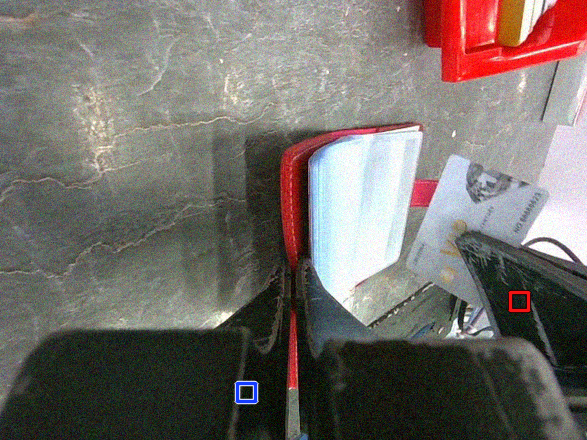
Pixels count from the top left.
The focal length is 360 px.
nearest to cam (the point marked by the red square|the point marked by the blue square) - The point marked by the blue square
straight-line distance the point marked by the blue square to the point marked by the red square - 20.6 centimeters
